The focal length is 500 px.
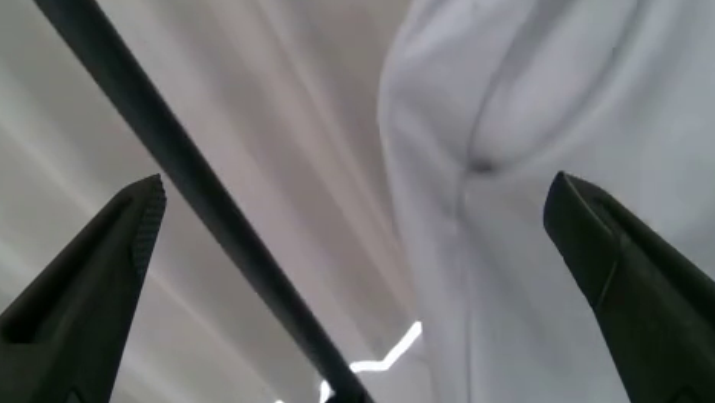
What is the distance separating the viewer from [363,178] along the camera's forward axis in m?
0.984

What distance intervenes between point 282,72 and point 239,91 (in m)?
0.079

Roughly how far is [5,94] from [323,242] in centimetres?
61.5

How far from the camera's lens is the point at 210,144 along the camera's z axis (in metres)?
0.841

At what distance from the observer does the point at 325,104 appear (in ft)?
2.901

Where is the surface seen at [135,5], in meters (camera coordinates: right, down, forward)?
(-0.325, -0.288, 0.700)

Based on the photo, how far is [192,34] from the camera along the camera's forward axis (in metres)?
0.751

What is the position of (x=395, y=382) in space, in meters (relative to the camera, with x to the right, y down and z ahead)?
(0.091, 0.437, 1.206)

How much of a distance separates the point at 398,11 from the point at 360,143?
0.792 ft

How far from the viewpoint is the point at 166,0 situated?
71.3 cm

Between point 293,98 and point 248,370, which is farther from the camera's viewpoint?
point 248,370

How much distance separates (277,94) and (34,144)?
0.395m

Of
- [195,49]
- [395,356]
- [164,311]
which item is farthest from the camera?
[395,356]

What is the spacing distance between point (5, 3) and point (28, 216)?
0.336m

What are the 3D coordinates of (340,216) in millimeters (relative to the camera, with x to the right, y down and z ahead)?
(-36, 32, 1016)

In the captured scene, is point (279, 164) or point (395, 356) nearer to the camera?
point (279, 164)

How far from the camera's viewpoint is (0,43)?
652 mm

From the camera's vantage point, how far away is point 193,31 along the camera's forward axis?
0.750 metres

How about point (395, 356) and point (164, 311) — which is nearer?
point (164, 311)

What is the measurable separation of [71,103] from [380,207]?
59.4 centimetres

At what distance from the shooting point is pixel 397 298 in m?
1.172

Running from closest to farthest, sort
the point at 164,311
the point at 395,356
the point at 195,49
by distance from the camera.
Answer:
the point at 195,49, the point at 164,311, the point at 395,356

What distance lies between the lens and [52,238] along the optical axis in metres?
0.807
